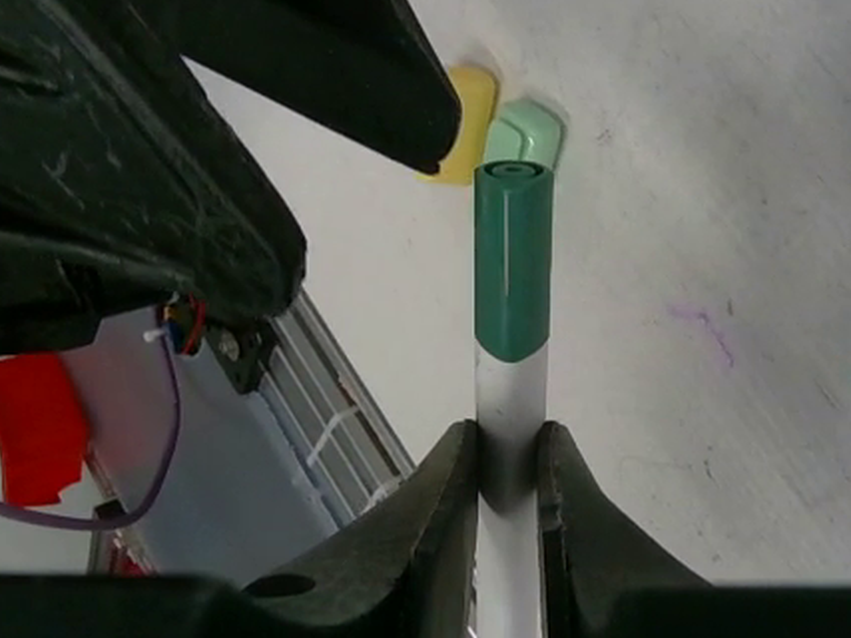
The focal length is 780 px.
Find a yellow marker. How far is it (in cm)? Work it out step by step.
Pixel: (475, 84)
Endpoints: (446, 182), (479, 67)
Size in the image = sqrt((479 - 446)**2 + (182 - 67)**2) = 120 px
Actual size ~ 4.0 cm
Depth = focal length * actual size / size in the image = 780 * 4.0 / 120 = 26.0 cm
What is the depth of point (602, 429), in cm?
28.6
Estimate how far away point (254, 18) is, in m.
0.14
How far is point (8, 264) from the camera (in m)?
0.39
